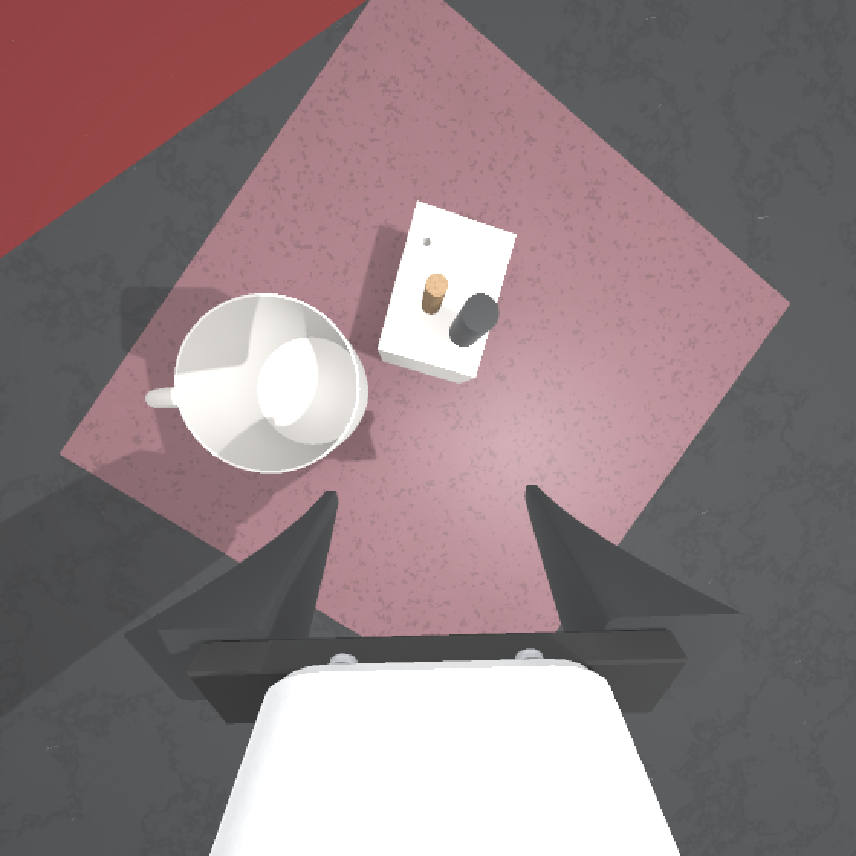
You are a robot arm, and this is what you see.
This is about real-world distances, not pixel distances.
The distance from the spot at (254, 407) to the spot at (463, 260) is 176mm.
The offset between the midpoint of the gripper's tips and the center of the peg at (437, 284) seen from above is 93mm.
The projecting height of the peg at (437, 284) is 34mm.
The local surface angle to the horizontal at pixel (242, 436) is 88 degrees.
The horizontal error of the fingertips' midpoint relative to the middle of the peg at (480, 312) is 81mm.
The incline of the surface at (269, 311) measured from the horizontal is 89 degrees.
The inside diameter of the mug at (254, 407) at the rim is 88mm.
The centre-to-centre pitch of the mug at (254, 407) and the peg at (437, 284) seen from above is 99mm.
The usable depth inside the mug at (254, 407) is 83mm.
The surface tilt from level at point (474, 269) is 0 degrees.
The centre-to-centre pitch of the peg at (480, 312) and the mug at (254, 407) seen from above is 111mm.
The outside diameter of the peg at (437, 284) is 12mm.
